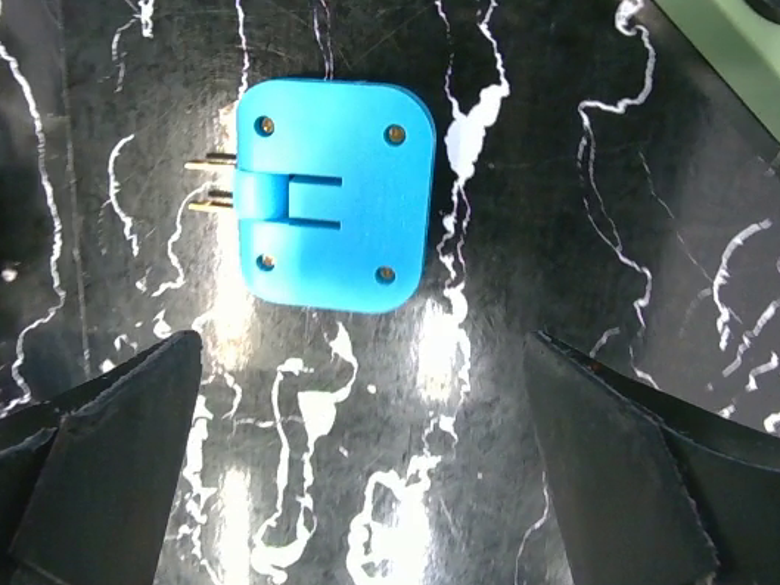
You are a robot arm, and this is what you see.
Would pulling the green box at (714, 15) to the left bring it closer to the centre of the photo?

Yes

For someone being photographed and looking back at this camera, is the green box at (714, 15) on their left or right?

Left

